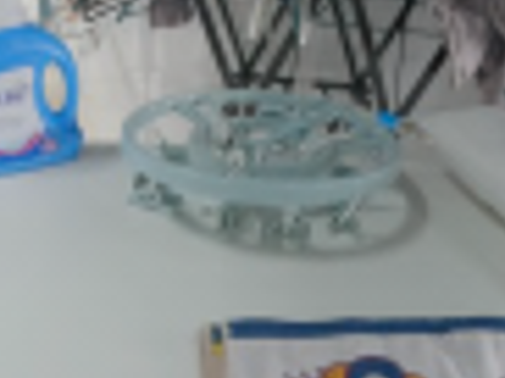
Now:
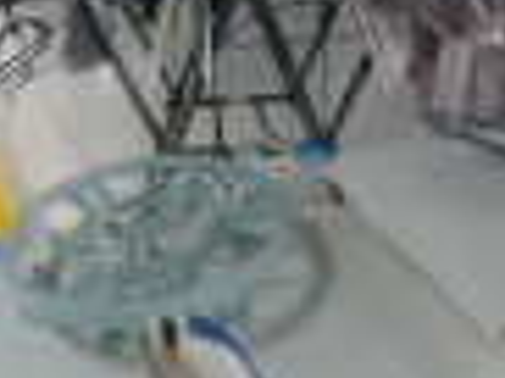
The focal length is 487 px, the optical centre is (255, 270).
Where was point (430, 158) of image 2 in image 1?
out of view
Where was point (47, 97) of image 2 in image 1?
[118, 51]
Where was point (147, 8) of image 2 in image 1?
out of view
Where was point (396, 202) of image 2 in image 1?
[492, 151]
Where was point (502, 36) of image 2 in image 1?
out of view
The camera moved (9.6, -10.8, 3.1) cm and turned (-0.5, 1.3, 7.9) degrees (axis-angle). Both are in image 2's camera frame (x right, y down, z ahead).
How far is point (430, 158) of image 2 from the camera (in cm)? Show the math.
In image 1: out of view, so can't triangulate
Depth ≈ 48.9 cm
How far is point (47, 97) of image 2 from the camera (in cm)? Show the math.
In image 1: (118, 51)
Lens distortion: too large to triangulate
Depth ≈ 151.6 cm
